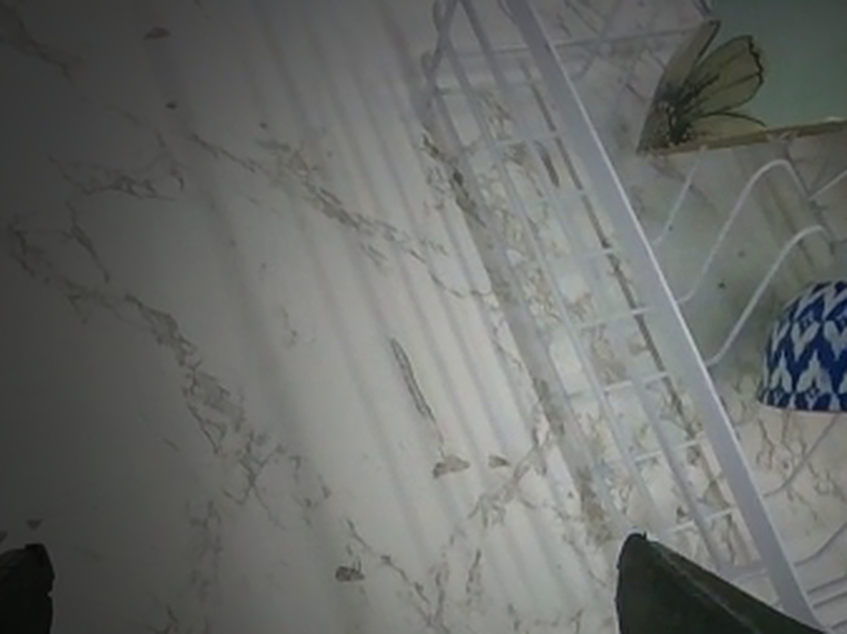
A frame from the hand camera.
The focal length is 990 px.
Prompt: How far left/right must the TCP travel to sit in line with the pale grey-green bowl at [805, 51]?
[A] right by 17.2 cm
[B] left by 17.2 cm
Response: A

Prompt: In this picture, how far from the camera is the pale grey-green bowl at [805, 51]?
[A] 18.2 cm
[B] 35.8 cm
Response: B

